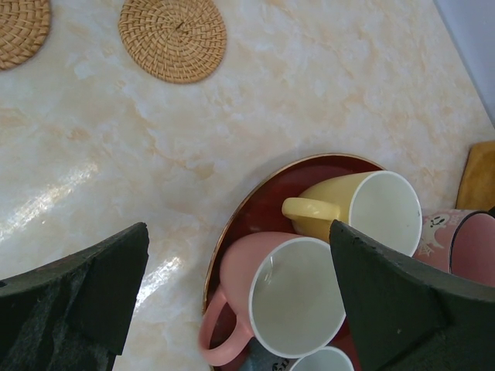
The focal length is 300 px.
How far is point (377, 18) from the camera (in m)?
0.39
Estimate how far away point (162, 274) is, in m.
0.27
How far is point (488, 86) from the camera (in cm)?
48.6
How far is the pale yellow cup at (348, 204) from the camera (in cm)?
26.4
